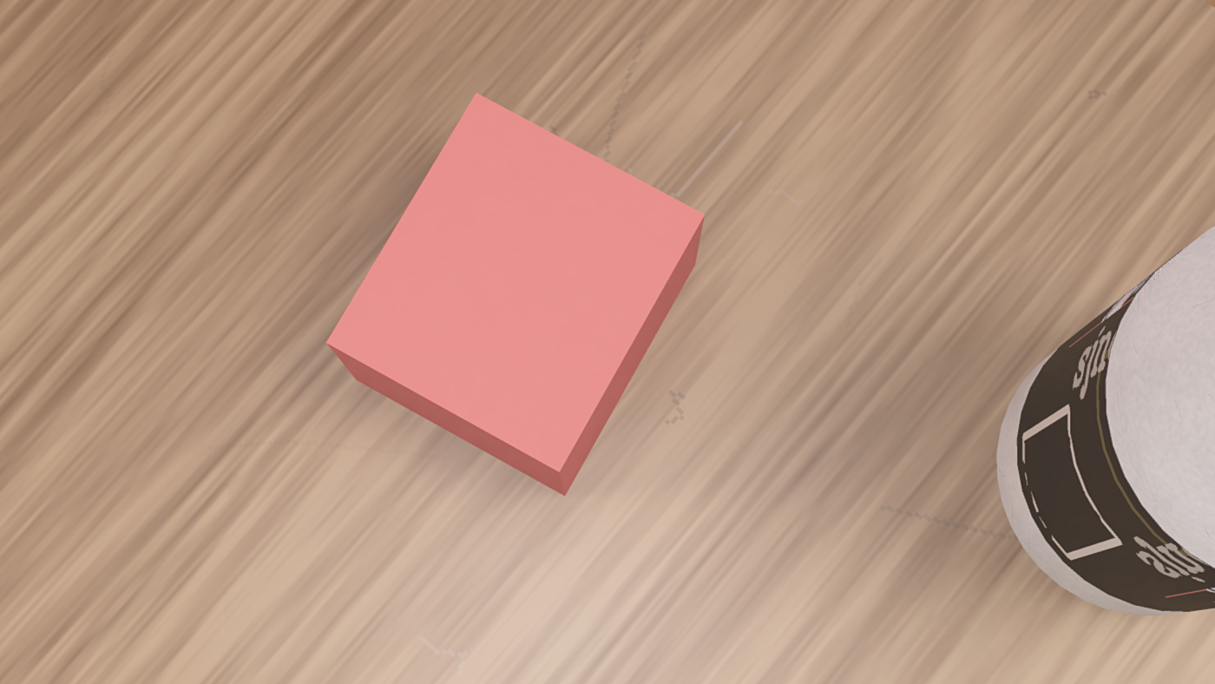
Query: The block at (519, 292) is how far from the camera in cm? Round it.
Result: 26 centimetres.
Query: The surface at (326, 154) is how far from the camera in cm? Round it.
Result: 30 centimetres.
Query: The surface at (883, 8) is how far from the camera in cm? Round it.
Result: 30 centimetres.
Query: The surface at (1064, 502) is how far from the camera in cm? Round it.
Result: 25 centimetres.
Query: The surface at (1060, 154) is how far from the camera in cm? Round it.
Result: 30 centimetres.
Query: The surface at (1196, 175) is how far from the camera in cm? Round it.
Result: 30 centimetres.
